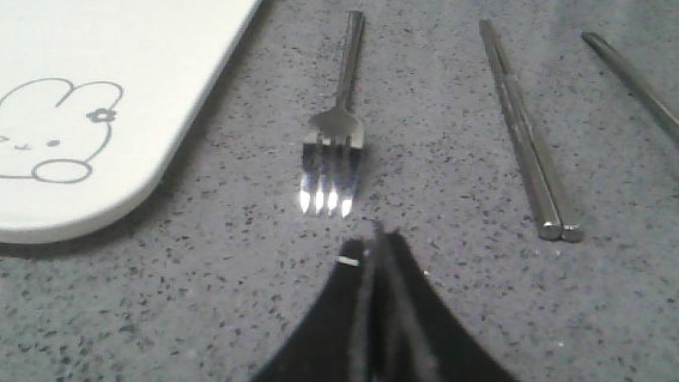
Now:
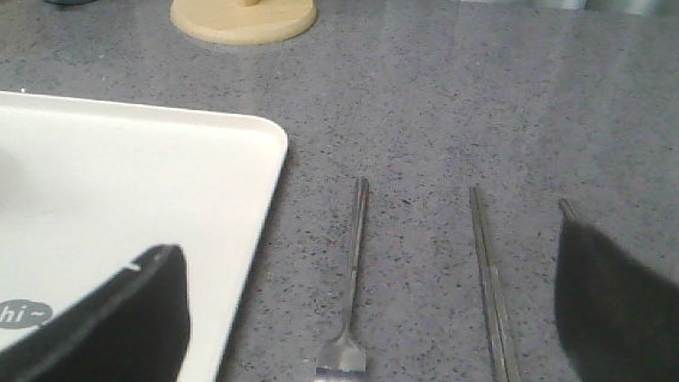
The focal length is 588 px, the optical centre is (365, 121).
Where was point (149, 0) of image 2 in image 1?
out of view
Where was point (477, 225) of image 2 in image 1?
[490, 48]
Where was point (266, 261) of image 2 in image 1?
[245, 67]
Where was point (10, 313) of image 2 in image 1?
out of view
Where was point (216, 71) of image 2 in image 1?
out of view
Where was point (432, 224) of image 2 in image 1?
[439, 47]
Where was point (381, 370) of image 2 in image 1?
[383, 153]
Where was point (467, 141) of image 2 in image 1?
out of view
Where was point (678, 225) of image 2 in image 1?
out of view
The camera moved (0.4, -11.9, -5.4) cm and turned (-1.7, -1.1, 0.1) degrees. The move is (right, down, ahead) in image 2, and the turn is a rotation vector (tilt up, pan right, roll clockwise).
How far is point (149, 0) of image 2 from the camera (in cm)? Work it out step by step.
Same point in image 1: out of view, so can't triangulate
Estimated depth: about 63.9 cm
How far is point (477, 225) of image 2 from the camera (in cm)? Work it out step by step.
Same point in image 1: (490, 48)
Lens distortion: small
Corrected for the turn = (490, 48) rotated by (1.7, 1.1, -0.1) degrees = (502, 30)
Shift in y = 30 - 225 = -195 px
Pixels from centre = 30 - 121 = -91 px
Depth = (focal length * move down - pixels from centre * move ahead) / shift = (588 * (-11.9) - (-91) * (-5.4)) / (-195) = (-6997.2 - 491.4) / (-195) = -7488.6 / (-195) = 38.4 cm
